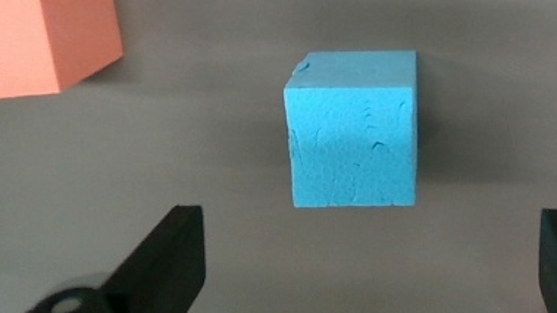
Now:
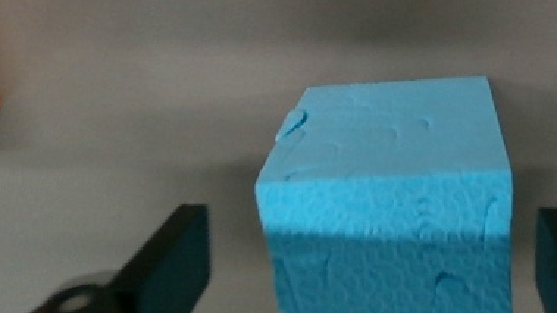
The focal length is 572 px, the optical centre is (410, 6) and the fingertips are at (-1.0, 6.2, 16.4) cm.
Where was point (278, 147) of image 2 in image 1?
[294, 76]
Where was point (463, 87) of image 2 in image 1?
[400, 54]
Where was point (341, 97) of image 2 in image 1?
[329, 57]
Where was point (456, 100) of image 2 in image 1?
[394, 59]
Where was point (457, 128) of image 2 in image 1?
[391, 72]
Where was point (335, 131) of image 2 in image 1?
[324, 71]
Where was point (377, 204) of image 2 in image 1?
[344, 102]
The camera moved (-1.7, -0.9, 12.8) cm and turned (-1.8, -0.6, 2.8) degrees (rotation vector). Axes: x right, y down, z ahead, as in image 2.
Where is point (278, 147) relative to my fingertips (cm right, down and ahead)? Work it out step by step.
Same point in image 1: (294, 76)
Lens distortion: small
Corrected for the turn = (294, 76) rotated by (1.8, 0.6, -2.8) degrees = (304, 63)
Parallax in y = 63 - 147 = -84 px
Pixels from centre = 63 - 6 = 57 px
Depth = (focal length * move down - pixels from centre * move ahead) / parallax = (572 * (-0.9) - 57 * 12.8) / (-84) = (-514.8 - 729.6) / (-84) = -1244.4 / (-84) = 14.8 cm
Right of the camera = (x - centre x) * depth / focal length = (278 - 410) * 14.8 / 572 = -3.4 cm
Down from the camera = (y - centre y) * depth / focal length = (147 - 6) * 14.8 / 572 = 3.6 cm
Offset = (right, down, depth) - fingertips = (-3.4, 3.6, 14.8) - (-1.0, 6.2, 16.4) = (-2.4, -2.6, -1.6) cm
Would closing now pinch that exact spot? no
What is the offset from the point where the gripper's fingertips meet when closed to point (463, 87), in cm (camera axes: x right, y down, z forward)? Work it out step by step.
Same point in image 1: (400, 54)
Lens distortion: small
Corrected for the turn = (400, 54) rotated by (1.8, 0.6, -2.8) degrees = (408, 36)
Parallax in x = 408 - 463 = -55 px
Pixels from centre = 408 - 410 = -2 px
Depth = (focal length * move right - pixels from centre * move ahead) / parallax = (572 * (-1.7) - (-2) * 12.8) / (-55) = (-972.4 - (-25.6)) / (-55) = -946.8 / (-55) = 17.2 cm
Right of the camera = (x - centre x) * depth / focal length = (463 - 410) * 17.2 / 572 = 1.6 cm
Down from the camera = (y - centre y) * depth / focal length = (87 - 6) * 17.2 / 572 = 2.4 cm
Offset = (right, down, depth) - fingertips = (1.6, 2.4, 17.2) - (-1.0, 6.2, 16.4) = (2.6, -3.8, 0.8) cm
Would closing now pinch that exact spot? no
